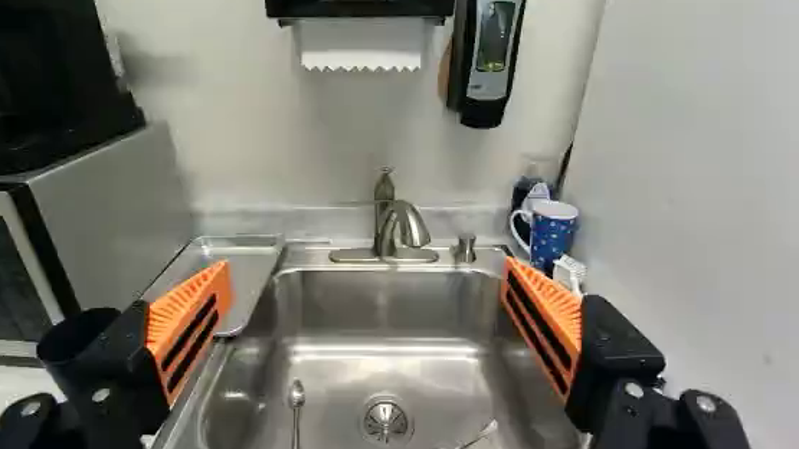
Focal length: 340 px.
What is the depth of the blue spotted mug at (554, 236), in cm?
68.8
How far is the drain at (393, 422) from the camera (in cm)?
67.3
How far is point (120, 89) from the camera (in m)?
0.647
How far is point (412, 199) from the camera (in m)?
0.890
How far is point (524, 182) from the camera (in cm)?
82.1
